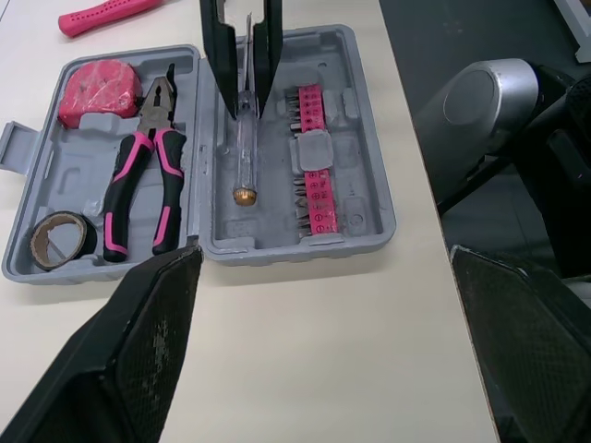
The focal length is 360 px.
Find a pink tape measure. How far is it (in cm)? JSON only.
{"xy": [99, 89], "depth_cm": 28.1}
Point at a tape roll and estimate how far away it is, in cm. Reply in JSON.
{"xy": [88, 247], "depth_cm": 23.2}
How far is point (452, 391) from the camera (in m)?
0.191
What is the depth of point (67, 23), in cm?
34.4
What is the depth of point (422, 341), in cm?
20.2
